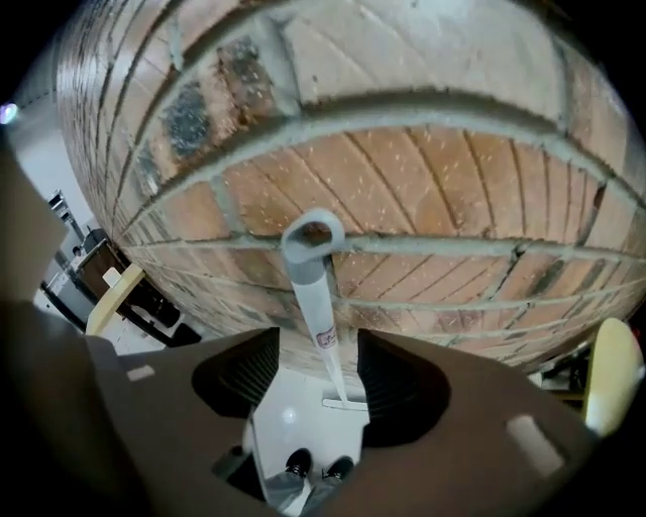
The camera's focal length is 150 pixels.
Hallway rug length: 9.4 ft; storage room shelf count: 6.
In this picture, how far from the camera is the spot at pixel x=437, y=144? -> 41mm
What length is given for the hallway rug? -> 9.4 ft
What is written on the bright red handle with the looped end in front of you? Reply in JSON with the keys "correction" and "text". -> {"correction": "The handle with the looped end is white and grey, not bright red.", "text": "There is a small reddish mark on it, but it is not legible."}
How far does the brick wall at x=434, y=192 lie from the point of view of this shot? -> 53mm
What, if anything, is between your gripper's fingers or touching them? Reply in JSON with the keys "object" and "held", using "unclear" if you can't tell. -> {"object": "a long white handle with a grey looped end, positioned between the fingers", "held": "unclear"}
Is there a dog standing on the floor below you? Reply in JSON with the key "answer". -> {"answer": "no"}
